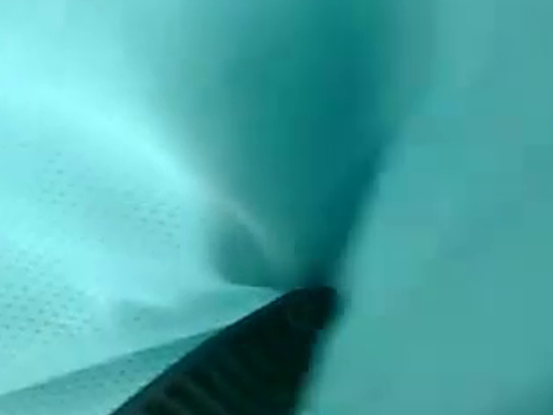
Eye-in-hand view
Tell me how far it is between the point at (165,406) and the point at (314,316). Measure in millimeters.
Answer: 26 millimeters
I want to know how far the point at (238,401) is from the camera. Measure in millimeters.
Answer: 103 millimeters
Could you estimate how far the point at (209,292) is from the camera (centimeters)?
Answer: 11.8 centimeters
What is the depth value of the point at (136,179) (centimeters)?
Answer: 10.5 centimeters
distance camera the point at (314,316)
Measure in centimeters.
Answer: 11.7 centimeters
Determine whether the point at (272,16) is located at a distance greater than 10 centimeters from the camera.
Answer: no
